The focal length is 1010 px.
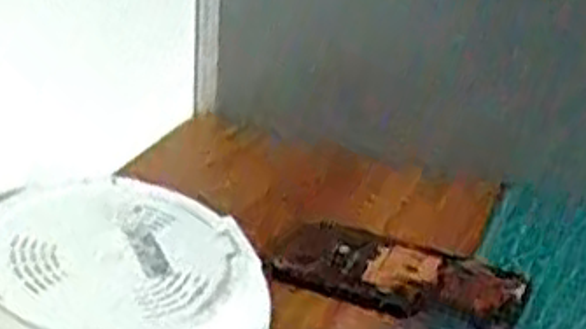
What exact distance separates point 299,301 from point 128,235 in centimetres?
13.1

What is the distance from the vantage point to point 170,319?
590mm

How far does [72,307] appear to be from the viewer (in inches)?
22.77

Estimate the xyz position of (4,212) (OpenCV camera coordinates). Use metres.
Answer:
(-0.186, 0.031, 0.644)

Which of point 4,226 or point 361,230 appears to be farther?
point 361,230

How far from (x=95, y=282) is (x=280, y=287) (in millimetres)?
149

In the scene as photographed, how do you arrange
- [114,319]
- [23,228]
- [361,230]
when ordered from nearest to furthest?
[114,319] < [23,228] < [361,230]

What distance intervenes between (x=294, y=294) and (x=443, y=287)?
109 millimetres

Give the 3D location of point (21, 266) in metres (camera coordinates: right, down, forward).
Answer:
(-0.166, 0.063, 0.610)

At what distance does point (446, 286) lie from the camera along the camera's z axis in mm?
726

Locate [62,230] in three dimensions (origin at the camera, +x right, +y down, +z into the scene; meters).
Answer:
(-0.149, 0.042, 0.645)

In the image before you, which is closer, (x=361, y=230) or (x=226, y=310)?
(x=226, y=310)

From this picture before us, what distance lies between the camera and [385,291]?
27.20 inches

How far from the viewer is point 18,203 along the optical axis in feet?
2.15

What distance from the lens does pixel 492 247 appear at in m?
0.74

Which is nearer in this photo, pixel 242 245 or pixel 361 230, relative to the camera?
pixel 242 245

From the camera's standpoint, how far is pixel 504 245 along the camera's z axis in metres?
0.73

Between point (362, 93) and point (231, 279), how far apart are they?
0.15m

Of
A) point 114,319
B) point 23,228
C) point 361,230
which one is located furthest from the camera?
point 361,230

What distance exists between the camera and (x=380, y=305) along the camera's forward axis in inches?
27.41

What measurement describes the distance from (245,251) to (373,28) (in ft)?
0.57

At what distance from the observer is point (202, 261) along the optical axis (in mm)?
638

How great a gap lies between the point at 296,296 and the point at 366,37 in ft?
0.66
